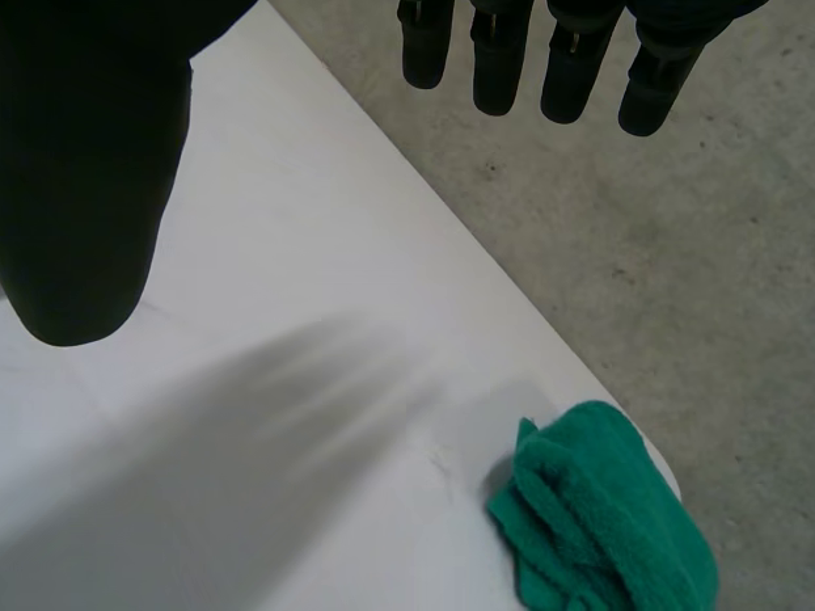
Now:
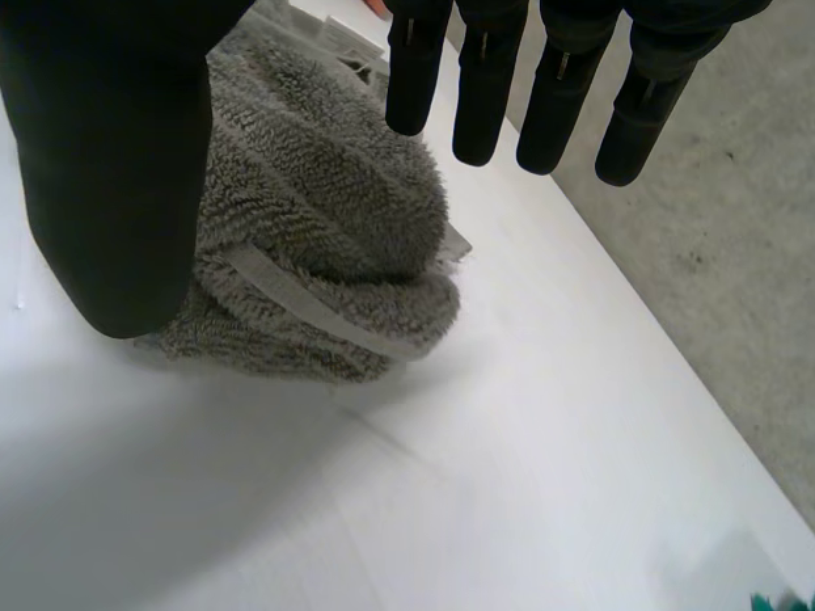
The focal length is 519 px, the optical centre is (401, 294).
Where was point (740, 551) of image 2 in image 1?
[520, 394]
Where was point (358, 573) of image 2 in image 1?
[73, 389]
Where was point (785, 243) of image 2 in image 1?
[555, 143]
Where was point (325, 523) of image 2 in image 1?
[36, 351]
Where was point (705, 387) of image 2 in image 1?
[512, 281]
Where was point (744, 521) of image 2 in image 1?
[531, 375]
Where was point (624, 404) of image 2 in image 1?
[412, 286]
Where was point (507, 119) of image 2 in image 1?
[315, 57]
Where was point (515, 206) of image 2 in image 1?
[310, 127]
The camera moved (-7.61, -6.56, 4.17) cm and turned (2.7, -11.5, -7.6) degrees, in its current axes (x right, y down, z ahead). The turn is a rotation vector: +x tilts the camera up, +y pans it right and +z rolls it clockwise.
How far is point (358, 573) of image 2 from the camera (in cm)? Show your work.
Match in image 1: (73, 389)
Lens distortion: small
Corrected for the turn = (73, 389) rotated by (-2.7, 11.5, 7.6) degrees = (192, 370)
Disparity in y = 370 - 573 = -203 px
Pixels from centre = 370 - 294 = 76 px
Depth = (focal length · move down - pixels from centre · move ahead) / disparity = (519 · (-6.56) - 76 · 4.17) / (-203) = (-3404.64 - 316.92) / (-203) = -3721.56 / (-203) = 18.3 cm
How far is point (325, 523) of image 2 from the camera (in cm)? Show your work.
Match in image 1: (36, 351)
Lens distortion: small
Corrected for the turn = (36, 351) rotated by (-2.7, 11.5, 7.6) degrees = (168, 331)
Disparity in y = 331 - 523 = -192 px
Pixels from centre = 331 - 294 = 37 px
Depth = (focal length · move down - pixels from centre · move ahead) / disparity = (519 · (-6.56) - 37 · 4.17) / (-192) = (-3404.64 - 154.29) / (-192) = -3558.93 / (-192) = 18.5 cm
